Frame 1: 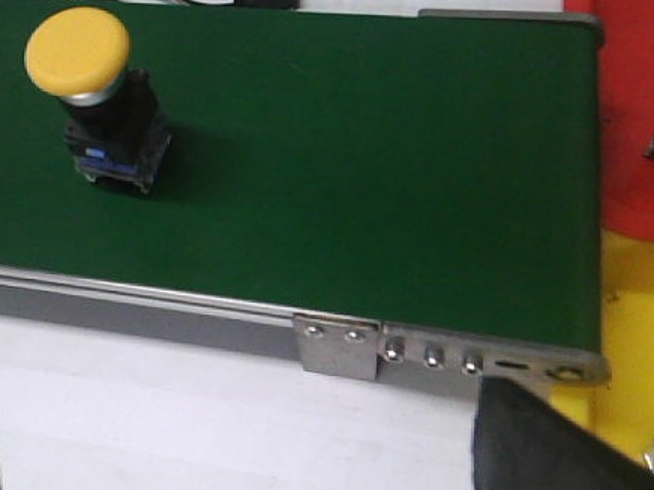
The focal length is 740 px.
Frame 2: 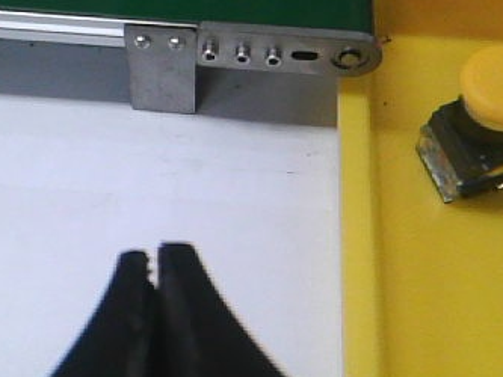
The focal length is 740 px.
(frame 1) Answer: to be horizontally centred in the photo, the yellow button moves right.
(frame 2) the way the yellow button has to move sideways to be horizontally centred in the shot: left.
